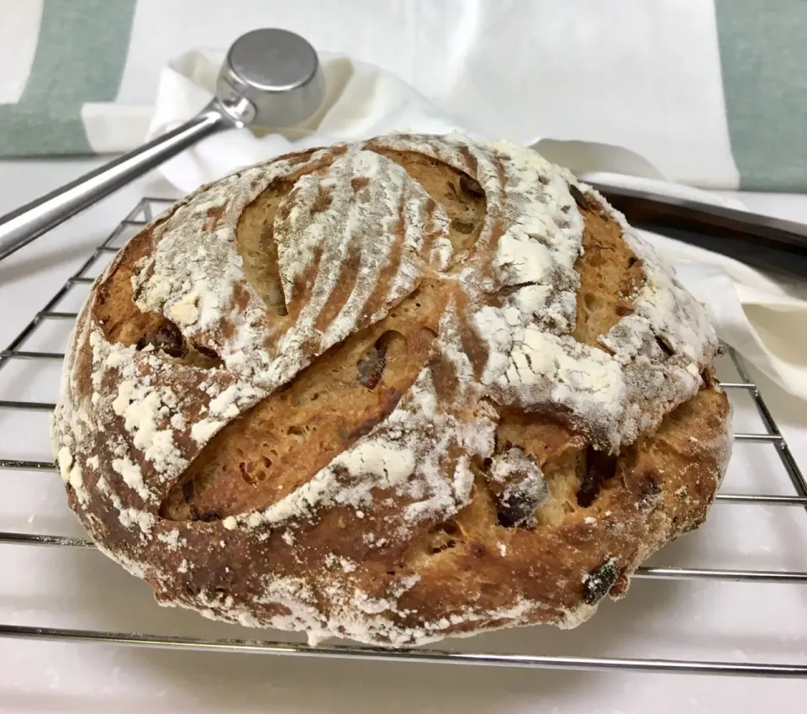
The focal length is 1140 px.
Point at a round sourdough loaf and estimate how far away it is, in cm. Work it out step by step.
Pixel: (391, 397)
Endpoints: (58, 407), (719, 392)
Apparent span = sqrt((719 - 58)^2 + (407 - 392)^2) = 661 px
Actual span ≈ 20.0 cm
Distance = focal length * actual span / apparent span = 1140 * 20.0 / 661 = 34.5 cm
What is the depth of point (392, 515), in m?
0.327
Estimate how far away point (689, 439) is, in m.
0.360
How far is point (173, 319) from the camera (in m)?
0.355
